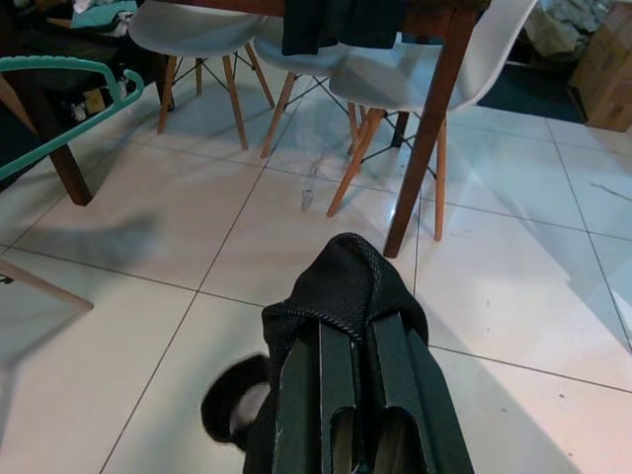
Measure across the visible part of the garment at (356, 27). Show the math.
Physical size ≈ 20.6 cm
Opposite edges: (283, 27), (399, 27)
Apparent size = 399 − 283 = 116 px
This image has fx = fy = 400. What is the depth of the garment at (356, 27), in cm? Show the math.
Depth = focal length × physical size / apparent size = 400 × 20.6 / 116 = 71.0 cm
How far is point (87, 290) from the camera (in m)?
1.050
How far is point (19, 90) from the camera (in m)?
1.014
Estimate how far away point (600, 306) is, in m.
1.092
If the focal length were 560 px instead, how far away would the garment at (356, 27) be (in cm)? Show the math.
Depth = focal length × physical size / apparent size = 560 × 20.6 / 116 = 99.4 cm
